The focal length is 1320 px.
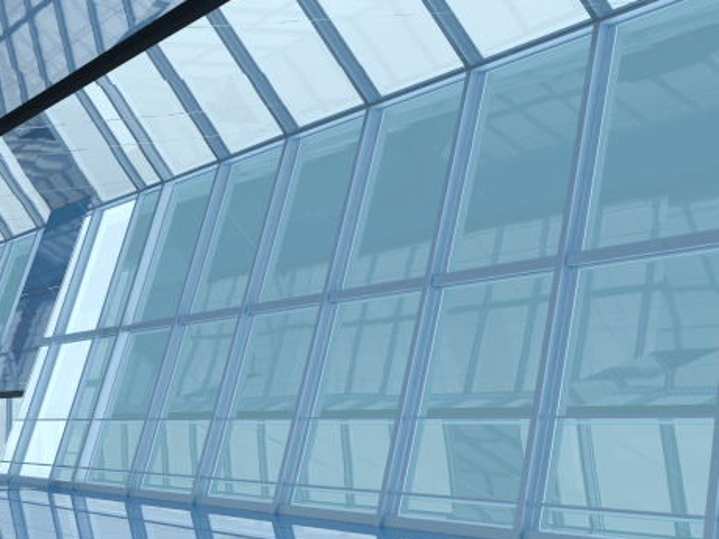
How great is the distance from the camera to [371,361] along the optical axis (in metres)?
41.1

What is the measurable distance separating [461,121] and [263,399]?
85.1 feet

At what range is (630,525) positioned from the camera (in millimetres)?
46101

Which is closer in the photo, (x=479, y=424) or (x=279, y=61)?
(x=279, y=61)

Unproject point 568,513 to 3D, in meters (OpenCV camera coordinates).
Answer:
(6.39, 7.25, 44.75)

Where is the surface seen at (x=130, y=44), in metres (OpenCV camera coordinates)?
(-1.79, -1.74, 10.22)

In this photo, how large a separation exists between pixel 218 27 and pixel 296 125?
22.9 feet

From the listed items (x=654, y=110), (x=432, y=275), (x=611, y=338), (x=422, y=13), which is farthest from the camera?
(x=654, y=110)

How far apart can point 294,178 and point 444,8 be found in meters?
32.3

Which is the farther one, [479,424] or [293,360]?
[479,424]

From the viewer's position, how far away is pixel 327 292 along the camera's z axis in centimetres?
1520

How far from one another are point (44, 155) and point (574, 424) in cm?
3255

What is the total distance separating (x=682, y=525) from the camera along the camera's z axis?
1861 inches

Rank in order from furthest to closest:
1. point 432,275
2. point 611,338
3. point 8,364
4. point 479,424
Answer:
1. point 611,338
2. point 479,424
3. point 8,364
4. point 432,275

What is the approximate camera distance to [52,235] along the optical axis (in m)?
21.8

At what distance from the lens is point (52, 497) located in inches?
686

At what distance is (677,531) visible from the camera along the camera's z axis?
47160 mm

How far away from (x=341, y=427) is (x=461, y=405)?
4.57 meters

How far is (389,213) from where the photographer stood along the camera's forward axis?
142 ft

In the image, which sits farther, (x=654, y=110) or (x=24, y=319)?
(x=654, y=110)

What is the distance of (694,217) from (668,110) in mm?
4034

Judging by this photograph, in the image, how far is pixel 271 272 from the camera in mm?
40694

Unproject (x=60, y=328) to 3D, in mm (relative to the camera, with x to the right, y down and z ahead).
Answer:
(-4493, 864, 20288)
